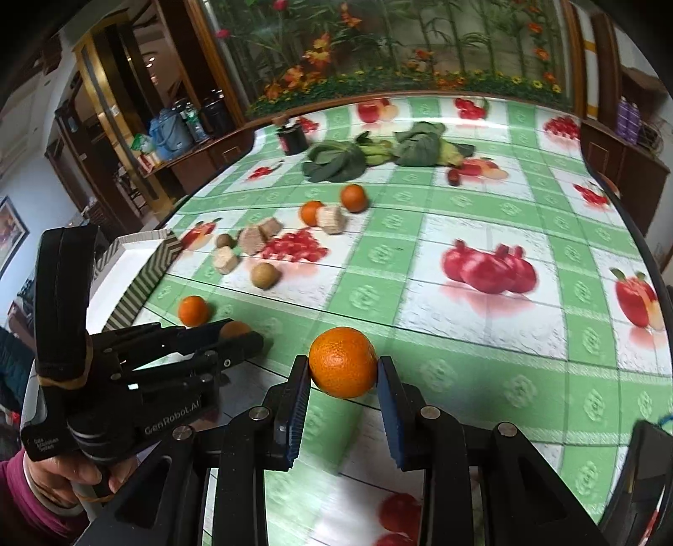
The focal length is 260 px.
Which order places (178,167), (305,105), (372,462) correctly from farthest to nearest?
(178,167) > (305,105) > (372,462)

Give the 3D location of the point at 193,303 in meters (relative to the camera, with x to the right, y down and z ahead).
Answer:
(-0.138, 0.005, 0.220)

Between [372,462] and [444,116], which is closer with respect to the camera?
[372,462]

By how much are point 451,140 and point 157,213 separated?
2.540m

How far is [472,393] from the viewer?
0.459 ft

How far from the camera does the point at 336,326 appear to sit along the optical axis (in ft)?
0.645

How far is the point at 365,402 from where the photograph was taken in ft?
0.507

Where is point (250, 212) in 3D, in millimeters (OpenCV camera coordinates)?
(-130, -128, 353)

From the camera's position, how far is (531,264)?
7.25 inches

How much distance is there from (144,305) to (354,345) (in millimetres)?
324

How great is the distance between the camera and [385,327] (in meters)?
0.185

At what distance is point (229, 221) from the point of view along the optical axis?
354mm

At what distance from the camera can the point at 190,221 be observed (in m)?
0.411

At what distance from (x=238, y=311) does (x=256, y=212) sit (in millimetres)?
181

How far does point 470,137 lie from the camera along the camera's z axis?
0.366m

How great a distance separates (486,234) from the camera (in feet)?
0.715

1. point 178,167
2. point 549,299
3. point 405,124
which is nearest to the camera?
point 549,299

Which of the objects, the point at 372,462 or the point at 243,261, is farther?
the point at 243,261

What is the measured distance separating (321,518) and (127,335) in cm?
17.9

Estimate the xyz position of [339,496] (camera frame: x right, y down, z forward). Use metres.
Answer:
(0.000, 0.115, 0.119)

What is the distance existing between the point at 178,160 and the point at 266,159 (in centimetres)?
129.5

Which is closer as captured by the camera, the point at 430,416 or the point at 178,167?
the point at 430,416

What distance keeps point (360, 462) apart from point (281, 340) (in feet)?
0.363
